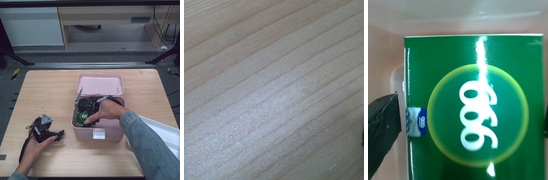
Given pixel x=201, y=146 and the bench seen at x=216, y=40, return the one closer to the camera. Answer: pixel x=201, y=146
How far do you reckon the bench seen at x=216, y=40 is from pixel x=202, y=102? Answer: 37 mm
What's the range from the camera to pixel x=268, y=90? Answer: 112 mm
